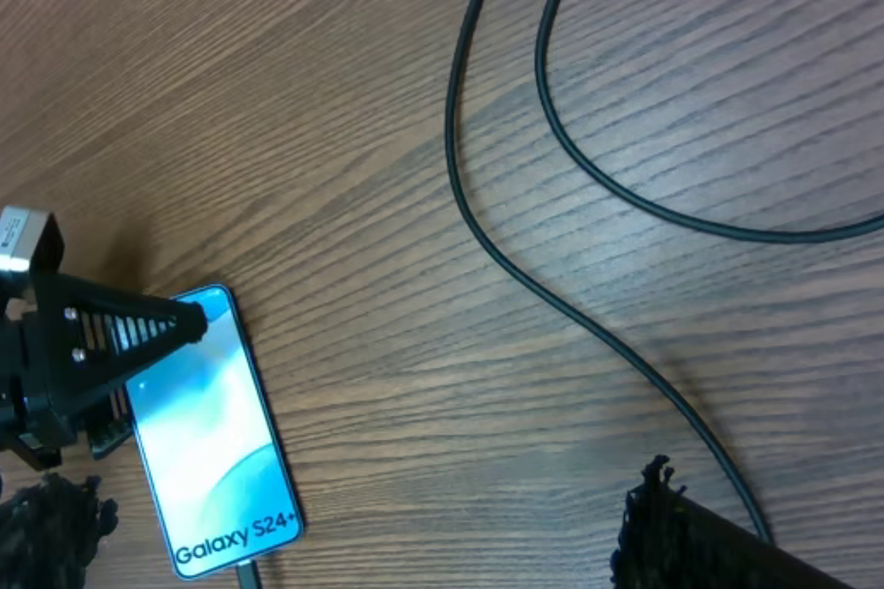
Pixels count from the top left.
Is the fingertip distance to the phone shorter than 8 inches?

nope

